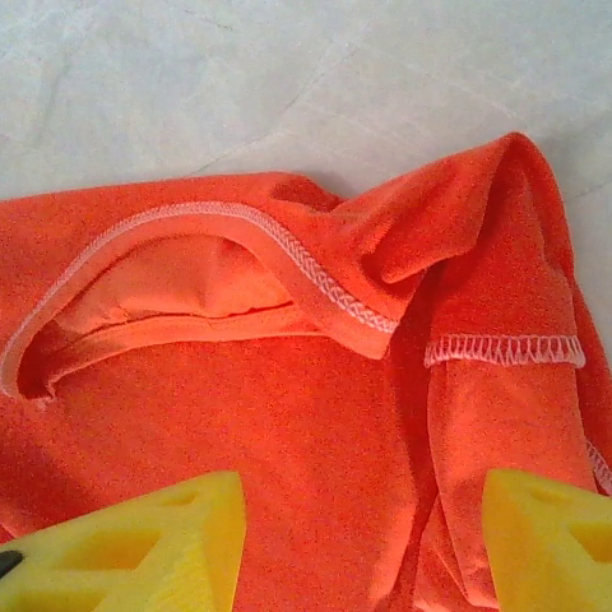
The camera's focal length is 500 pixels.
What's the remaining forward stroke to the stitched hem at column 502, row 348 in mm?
44 mm

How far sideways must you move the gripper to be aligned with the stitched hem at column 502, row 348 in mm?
right by 37 mm

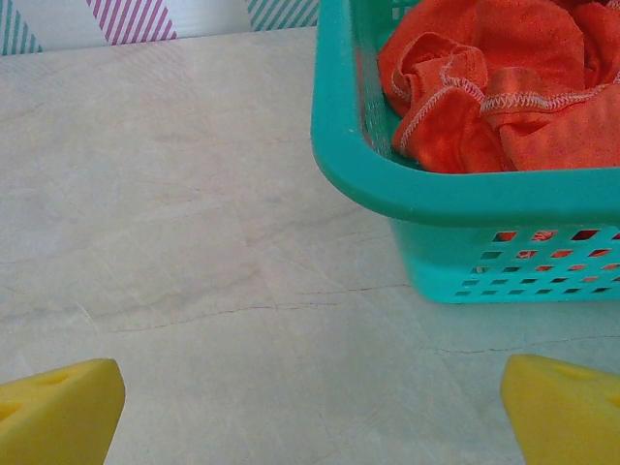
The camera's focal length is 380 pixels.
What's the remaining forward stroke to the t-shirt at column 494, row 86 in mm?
126 mm

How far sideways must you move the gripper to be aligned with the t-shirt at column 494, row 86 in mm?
right by 88 mm

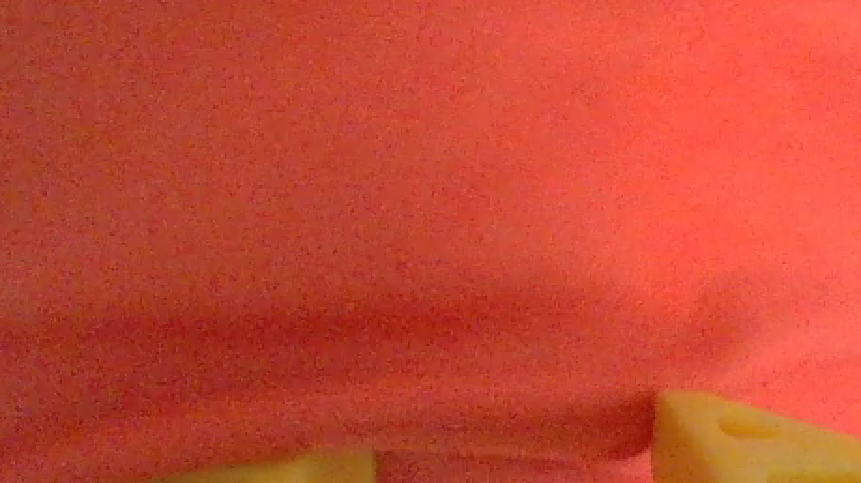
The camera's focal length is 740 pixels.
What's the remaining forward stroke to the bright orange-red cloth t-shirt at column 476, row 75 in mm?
24 mm

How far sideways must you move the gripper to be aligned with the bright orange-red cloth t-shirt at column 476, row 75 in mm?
left by 4 mm

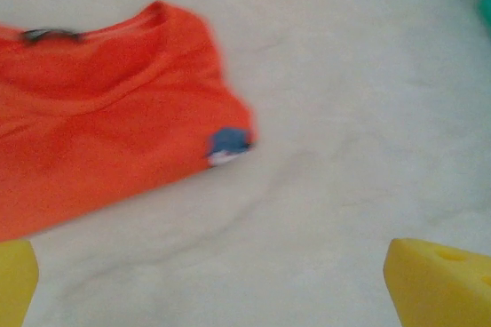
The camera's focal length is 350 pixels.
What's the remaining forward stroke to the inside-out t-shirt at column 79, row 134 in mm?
168 mm

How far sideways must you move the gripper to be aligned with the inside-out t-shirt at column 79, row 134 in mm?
left by 98 mm

